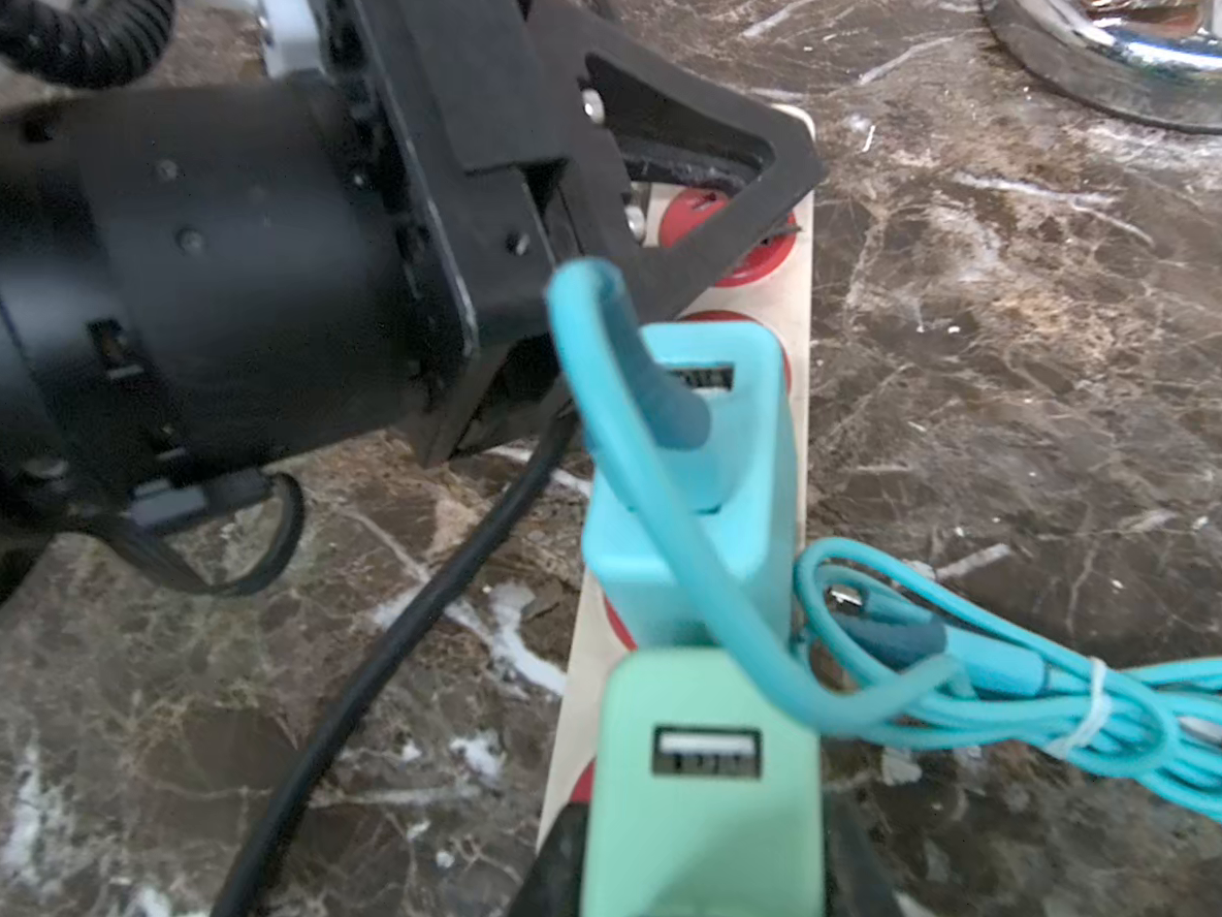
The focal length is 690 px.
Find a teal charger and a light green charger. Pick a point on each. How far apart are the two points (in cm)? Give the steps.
Teal charger: pixel (742, 508), depth ≈ 9.1 cm
Light green charger: pixel (701, 874), depth ≈ 7.2 cm
Offset across the image ≈ 3.4 cm
Depth offset = 9.1 − 7.2 = 1.9 cm
Straight-line distance = √(offset across the image² + depth offset²) = √(3.4² + 1.9²) = 3.9 cm
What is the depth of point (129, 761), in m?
0.165
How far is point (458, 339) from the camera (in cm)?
8.8
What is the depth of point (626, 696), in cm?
7.9
